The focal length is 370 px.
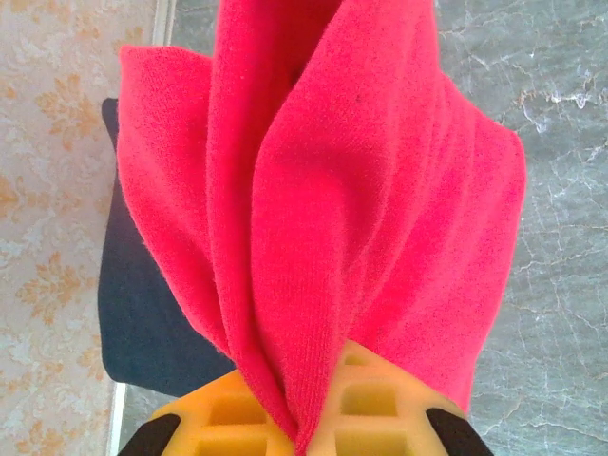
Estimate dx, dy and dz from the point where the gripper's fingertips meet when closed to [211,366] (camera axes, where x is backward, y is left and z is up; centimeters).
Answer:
(-15.8, 6.1, -5.8)

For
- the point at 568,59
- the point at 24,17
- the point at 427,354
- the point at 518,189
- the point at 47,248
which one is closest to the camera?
the point at 427,354

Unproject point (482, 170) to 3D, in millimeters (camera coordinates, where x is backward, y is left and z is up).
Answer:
(-148, -73, 23)

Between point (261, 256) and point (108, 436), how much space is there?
16.08 inches

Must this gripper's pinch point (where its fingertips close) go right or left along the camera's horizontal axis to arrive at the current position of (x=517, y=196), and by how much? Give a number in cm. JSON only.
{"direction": "right", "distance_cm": 9.1}

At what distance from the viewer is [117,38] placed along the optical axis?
12.64 inches

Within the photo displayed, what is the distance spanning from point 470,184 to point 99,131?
0.997 feet

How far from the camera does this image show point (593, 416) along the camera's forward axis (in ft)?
0.729

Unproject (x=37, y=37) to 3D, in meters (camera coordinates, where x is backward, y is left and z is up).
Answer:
(-0.260, 0.184, 0.134)

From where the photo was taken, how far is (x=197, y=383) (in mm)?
257

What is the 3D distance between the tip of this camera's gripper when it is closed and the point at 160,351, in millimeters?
197

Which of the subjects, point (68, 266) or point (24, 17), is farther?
point (68, 266)

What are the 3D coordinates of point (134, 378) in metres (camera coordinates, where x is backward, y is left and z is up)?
(-0.269, 0.120, -0.109)

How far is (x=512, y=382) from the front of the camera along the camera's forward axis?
0.235 metres

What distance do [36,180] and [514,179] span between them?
1.007 feet

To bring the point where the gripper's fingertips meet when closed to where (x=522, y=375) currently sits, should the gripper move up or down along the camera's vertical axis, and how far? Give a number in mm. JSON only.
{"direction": "down", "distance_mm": 58}

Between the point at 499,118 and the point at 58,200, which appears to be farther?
the point at 58,200

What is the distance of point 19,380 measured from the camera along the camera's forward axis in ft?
0.922

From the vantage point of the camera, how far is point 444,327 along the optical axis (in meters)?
0.139

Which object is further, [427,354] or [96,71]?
[96,71]

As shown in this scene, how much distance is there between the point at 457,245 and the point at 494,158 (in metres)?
0.042

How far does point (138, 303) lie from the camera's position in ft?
0.854

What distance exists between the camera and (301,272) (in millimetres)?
63

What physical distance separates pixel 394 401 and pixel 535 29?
259mm

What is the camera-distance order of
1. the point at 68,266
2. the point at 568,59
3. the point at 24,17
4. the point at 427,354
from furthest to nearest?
the point at 68,266 > the point at 24,17 > the point at 568,59 > the point at 427,354

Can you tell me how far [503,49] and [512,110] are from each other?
0.129ft

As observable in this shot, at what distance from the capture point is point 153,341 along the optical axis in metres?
0.258
